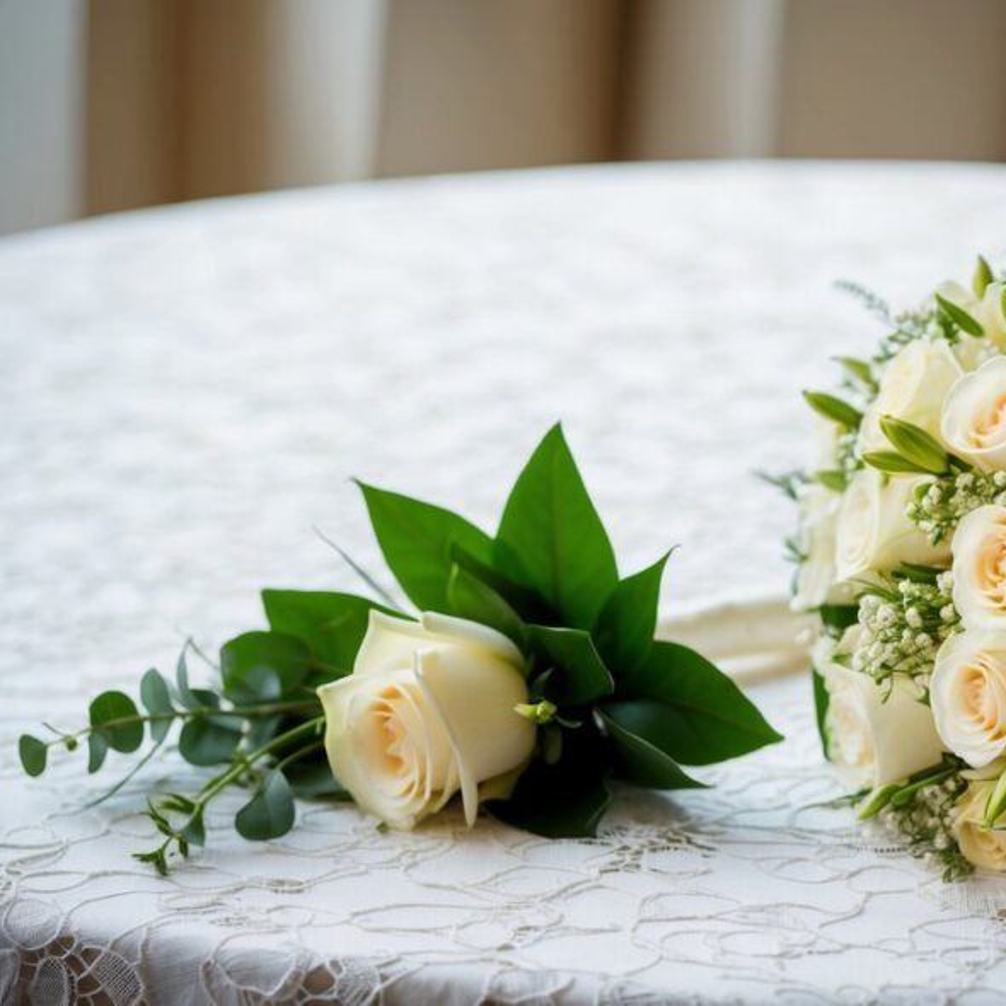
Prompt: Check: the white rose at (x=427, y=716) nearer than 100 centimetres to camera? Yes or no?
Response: yes

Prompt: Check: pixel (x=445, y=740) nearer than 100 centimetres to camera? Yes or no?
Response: yes

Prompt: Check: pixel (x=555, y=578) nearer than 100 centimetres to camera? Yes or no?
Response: yes

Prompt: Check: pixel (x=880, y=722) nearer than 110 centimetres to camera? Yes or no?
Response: yes

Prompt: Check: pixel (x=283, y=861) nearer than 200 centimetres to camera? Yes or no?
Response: yes

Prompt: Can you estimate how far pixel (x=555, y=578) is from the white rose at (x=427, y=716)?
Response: 6.3 centimetres

